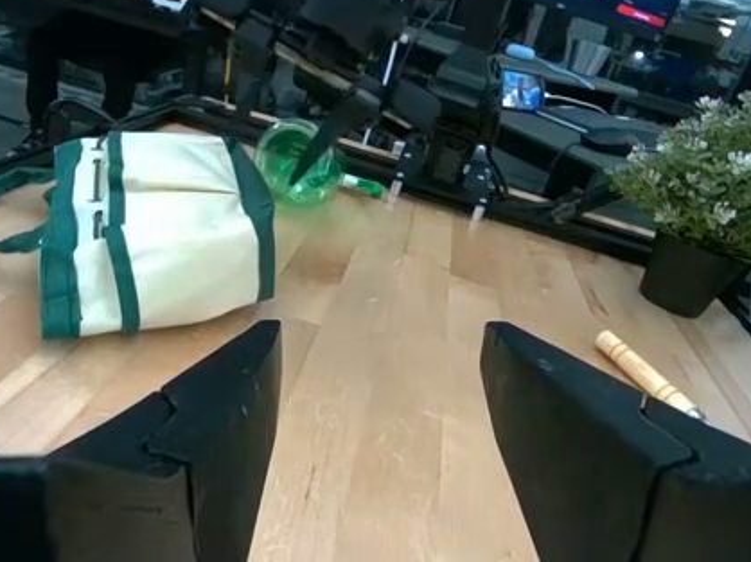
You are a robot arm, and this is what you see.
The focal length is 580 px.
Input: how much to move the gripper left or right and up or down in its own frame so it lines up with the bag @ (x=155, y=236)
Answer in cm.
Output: 11.5 cm to the left / 6.0 cm down
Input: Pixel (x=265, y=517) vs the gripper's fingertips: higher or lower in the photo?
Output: lower
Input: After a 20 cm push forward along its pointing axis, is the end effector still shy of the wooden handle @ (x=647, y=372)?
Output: yes
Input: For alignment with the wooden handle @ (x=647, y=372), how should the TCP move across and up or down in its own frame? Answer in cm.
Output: 24.5 cm to the right / 19.9 cm down
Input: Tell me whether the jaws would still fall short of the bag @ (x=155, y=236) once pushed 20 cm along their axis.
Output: yes
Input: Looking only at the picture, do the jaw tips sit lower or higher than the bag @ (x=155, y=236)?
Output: lower
